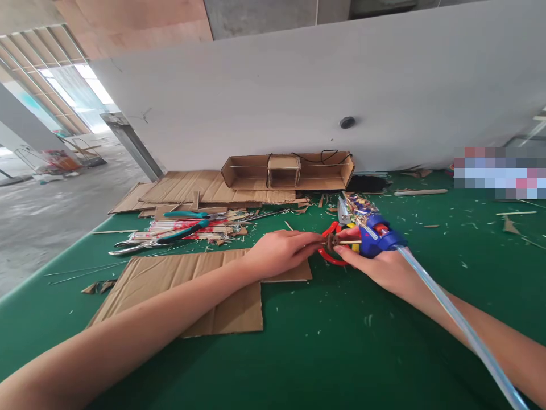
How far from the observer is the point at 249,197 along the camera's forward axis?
17.73 inches

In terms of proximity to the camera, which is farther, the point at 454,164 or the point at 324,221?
the point at 454,164

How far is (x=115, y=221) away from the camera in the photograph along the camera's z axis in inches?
17.91

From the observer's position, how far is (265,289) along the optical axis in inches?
10.67

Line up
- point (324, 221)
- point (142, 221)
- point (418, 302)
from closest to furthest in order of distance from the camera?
point (418, 302) → point (324, 221) → point (142, 221)

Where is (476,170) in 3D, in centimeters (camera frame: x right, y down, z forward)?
(51.8, -11.7, 47.7)

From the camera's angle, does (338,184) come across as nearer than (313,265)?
No

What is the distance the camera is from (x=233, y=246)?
0.355 meters

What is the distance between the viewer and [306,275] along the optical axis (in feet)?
0.926

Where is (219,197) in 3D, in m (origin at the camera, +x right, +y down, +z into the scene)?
(-0.141, -0.025, 0.463)

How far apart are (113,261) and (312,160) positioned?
51.3 cm

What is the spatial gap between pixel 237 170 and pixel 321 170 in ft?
0.805

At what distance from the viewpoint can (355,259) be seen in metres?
0.239

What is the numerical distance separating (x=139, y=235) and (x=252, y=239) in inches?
10.16

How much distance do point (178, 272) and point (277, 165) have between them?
349 millimetres

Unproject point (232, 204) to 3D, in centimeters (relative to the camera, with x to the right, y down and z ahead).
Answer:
(-10.5, -0.1, 45.9)

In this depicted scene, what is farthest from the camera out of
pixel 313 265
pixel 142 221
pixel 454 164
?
pixel 454 164

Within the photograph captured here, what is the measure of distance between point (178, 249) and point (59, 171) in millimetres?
4091

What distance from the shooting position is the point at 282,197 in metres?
0.435

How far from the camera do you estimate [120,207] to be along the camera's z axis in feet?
1.572

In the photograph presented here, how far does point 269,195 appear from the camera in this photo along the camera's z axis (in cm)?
44.6

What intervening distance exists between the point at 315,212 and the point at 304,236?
0.177m

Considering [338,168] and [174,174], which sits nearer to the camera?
[338,168]
